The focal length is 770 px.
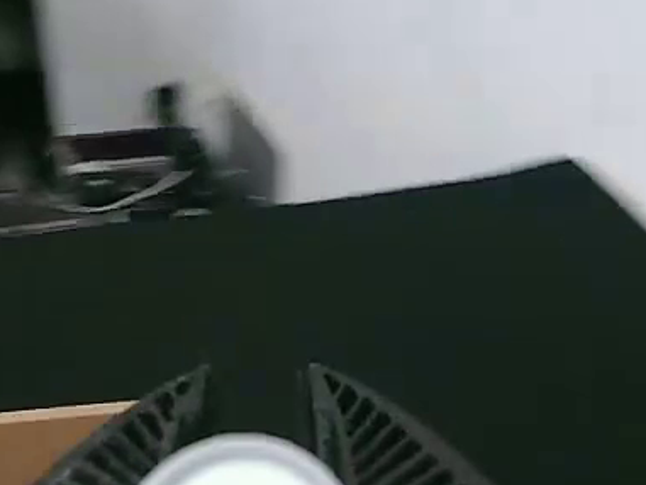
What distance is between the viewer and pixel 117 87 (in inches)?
72.07

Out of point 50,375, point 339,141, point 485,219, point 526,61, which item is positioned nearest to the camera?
point 50,375

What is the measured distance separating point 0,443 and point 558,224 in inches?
13.15

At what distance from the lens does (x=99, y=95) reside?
1.826 m

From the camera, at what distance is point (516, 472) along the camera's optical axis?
0.330m

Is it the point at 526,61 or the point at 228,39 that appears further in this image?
the point at 228,39

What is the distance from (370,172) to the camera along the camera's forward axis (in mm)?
897

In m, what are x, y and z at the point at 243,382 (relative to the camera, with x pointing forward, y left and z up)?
(0.354, 0.037, -0.065)

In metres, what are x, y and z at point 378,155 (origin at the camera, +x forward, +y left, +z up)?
(0.879, -0.064, 0.100)

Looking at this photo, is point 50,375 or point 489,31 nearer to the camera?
point 50,375

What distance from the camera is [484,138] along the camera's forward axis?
71.3 cm

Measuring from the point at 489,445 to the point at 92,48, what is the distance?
1.762 metres

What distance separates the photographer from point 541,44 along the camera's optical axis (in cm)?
63.0

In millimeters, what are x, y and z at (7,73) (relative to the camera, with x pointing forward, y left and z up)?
(1654, 678, 362)

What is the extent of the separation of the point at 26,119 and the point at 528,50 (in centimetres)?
137.7

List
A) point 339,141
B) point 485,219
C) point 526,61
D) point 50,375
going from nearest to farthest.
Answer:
1. point 50,375
2. point 485,219
3. point 526,61
4. point 339,141

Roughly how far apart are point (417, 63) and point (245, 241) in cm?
42.9

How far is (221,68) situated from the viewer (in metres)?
1.282

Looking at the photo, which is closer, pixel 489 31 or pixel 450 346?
pixel 450 346

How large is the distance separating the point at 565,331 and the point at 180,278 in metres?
0.201

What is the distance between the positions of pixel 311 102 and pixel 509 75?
0.391 metres

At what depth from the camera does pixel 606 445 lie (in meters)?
0.346

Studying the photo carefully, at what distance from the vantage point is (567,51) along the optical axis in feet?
1.988
